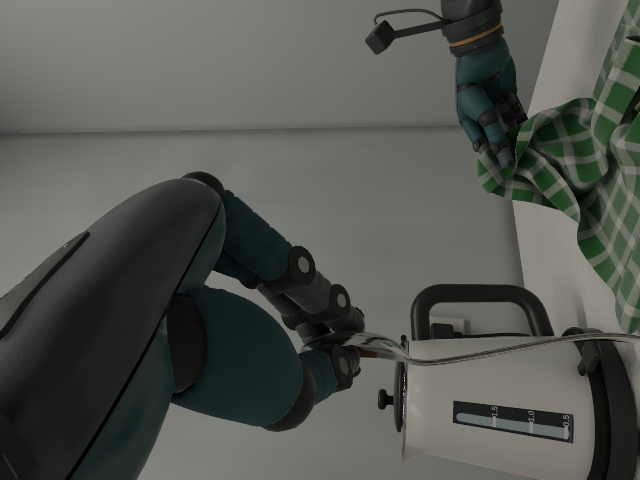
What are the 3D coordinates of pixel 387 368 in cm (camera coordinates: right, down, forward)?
(12.2, 23.2, 77.9)

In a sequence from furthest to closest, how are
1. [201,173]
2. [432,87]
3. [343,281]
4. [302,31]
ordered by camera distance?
1. [432,87]
2. [302,31]
3. [343,281]
4. [201,173]

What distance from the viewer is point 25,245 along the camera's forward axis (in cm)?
110.7

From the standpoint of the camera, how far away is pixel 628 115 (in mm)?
414

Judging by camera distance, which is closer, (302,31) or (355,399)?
(355,399)

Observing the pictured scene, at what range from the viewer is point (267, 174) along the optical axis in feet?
3.725

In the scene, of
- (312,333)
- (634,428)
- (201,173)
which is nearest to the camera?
(201,173)

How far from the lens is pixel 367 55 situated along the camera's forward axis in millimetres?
1024

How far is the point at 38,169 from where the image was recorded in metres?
1.296

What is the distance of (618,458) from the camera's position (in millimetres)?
395

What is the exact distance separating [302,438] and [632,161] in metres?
0.614

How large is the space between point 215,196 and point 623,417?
446 millimetres

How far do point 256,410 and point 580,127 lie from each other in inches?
20.60

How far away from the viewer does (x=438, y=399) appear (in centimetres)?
45.5

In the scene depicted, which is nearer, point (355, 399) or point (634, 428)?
point (634, 428)

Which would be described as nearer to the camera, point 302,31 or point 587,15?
point 587,15

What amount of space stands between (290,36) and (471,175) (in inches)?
21.27

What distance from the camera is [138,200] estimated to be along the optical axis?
11.7 cm

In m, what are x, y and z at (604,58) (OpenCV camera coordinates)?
(0.327, -0.209, 0.496)

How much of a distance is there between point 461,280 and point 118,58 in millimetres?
1026

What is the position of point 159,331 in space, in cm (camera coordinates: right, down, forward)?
(-3.3, 1.9, 8.8)

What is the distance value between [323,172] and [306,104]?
8.05 inches

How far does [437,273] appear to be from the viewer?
882mm
